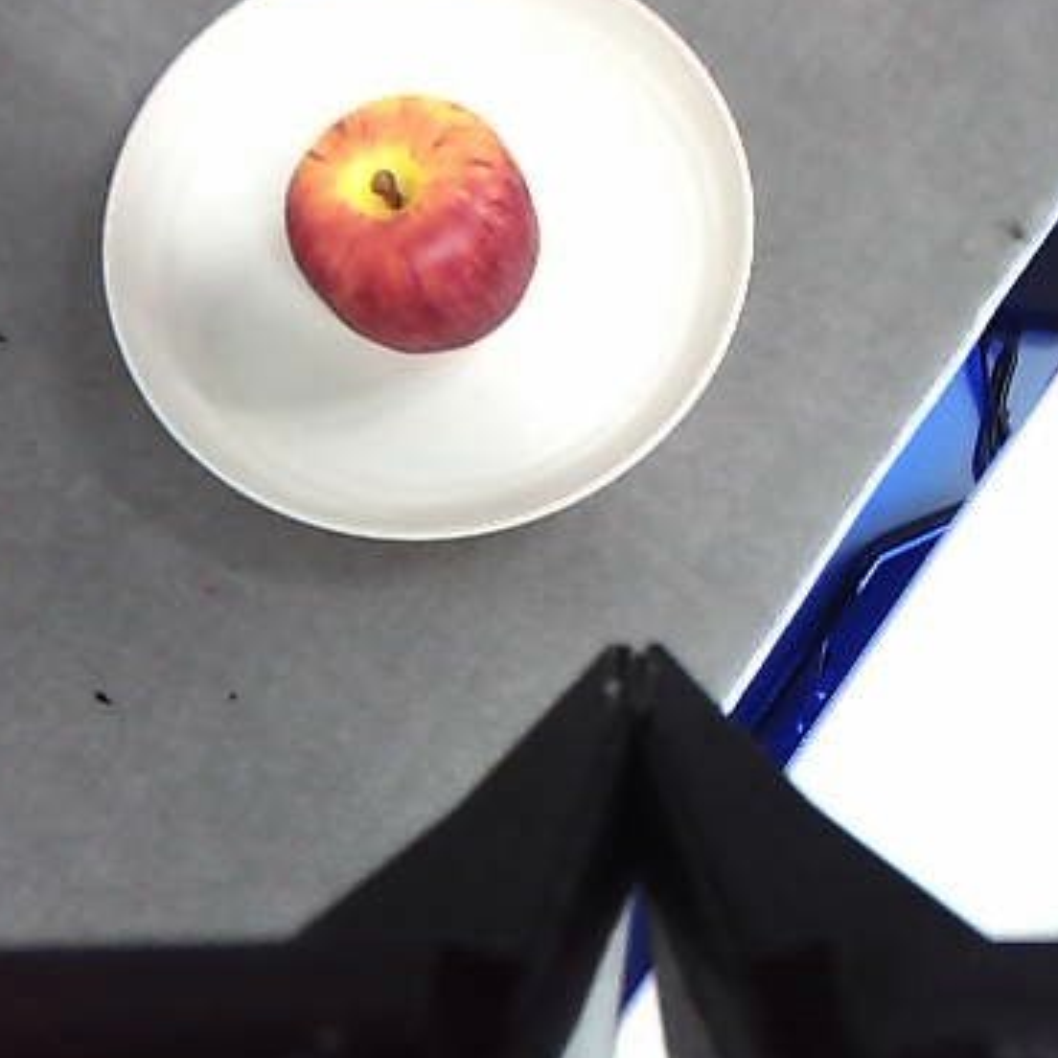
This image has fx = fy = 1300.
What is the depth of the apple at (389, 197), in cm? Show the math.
True size: about 7.3 cm
Endpoints: (324, 132), (507, 315)
Size in the image = sqrt((507 - 324)^2 + (315 - 132)^2) = 259 px
Depth = focal length * true size / size in the image = 1300 * 7.3 / 259 = 36.6 cm
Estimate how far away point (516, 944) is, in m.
0.077
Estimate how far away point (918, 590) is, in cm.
39.3
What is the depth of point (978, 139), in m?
0.435
